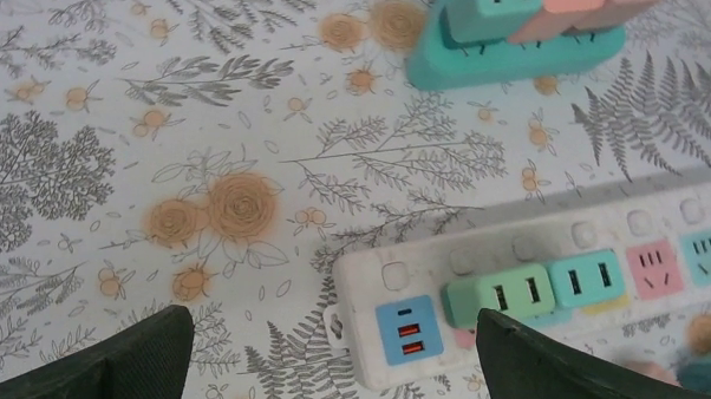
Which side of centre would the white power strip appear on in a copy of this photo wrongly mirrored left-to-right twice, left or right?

right

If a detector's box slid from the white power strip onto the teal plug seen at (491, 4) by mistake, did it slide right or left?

left

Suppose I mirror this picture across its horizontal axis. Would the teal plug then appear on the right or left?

right

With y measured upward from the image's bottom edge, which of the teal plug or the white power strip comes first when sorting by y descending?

the teal plug

